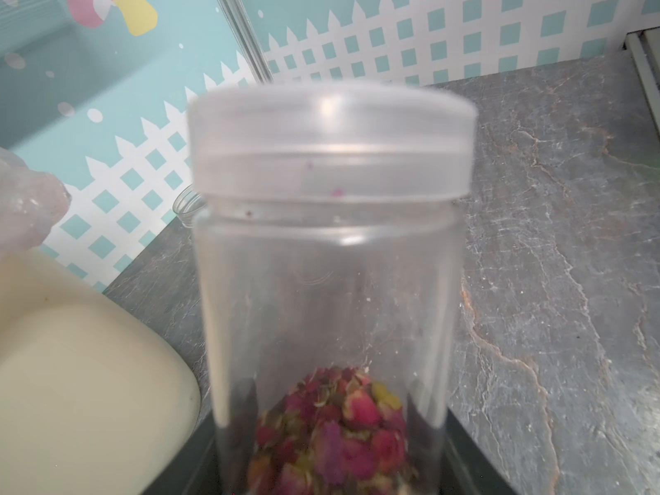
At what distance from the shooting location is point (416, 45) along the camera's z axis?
55.2 cm

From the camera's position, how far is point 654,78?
0.346m

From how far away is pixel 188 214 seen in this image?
545 mm

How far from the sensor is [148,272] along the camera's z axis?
1.516 ft

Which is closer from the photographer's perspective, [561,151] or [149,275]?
[561,151]

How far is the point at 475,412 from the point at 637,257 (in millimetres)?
179

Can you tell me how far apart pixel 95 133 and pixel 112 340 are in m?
0.470

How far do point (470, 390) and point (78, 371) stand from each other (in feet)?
0.852

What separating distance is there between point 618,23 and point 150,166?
0.848 meters

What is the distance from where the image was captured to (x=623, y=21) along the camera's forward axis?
413mm

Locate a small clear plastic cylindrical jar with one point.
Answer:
(325,265)

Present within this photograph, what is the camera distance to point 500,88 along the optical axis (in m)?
0.449

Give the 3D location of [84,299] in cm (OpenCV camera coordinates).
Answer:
(-15.9, 3.1, 18.0)

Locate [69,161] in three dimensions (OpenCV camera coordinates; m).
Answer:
(-0.439, -0.137, 0.462)

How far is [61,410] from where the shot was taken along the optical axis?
0.542 ft

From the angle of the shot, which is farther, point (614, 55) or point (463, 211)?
point (614, 55)

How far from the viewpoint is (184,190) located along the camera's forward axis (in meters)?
0.628

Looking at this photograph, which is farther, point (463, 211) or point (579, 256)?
point (463, 211)
